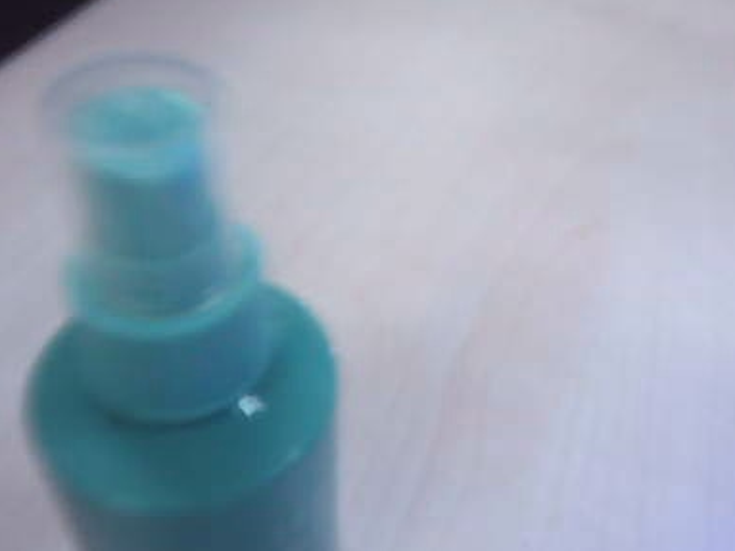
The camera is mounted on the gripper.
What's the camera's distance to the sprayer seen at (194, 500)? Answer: Roughly 4.6 in.
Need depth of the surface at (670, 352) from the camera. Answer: I'd estimate 9.0 in.
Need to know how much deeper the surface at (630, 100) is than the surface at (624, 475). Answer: 4.5 in behind.
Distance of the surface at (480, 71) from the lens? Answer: Looks like 12.9 in.
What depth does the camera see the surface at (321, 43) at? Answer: 13.3 in, roughly.
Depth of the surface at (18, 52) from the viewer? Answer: 12.8 in from the camera.
